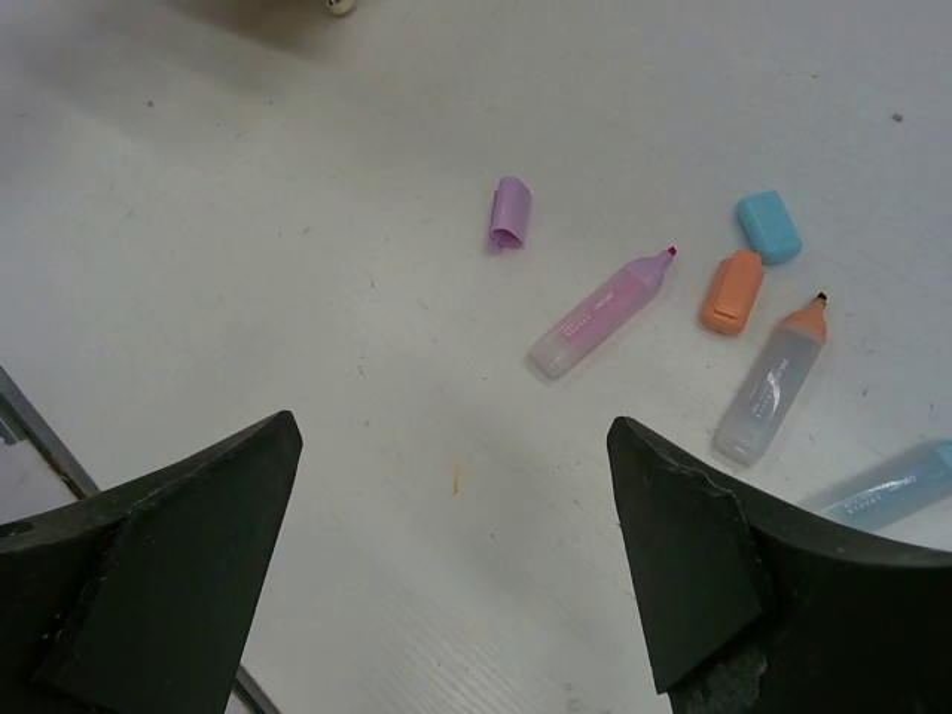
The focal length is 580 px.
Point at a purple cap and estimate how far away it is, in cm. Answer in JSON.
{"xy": [513, 200], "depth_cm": 35.0}
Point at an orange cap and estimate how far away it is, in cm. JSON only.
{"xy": [732, 296], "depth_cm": 30.9}
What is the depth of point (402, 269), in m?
0.366
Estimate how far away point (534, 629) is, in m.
0.282
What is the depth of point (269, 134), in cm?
42.7
